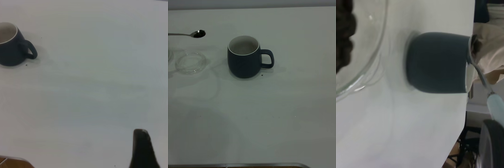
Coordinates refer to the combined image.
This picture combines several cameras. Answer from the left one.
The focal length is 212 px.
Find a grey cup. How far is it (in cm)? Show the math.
Position in the image: (5, 47)
Edge pixels: (14, 25), (14, 65)
Apparent size = 65 − 25 = 40 px
Physical size ≈ 10.2 cm
Depth = focal length × physical size ÷ apparent size = 212 × 10.2 ÷ 40 = 54.1 cm
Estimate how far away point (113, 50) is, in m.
0.588
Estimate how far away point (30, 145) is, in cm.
45.4
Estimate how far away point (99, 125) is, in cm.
47.7
